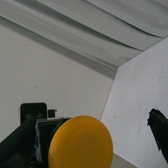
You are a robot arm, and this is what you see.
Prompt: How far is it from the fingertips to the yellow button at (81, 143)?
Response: 1.2 in

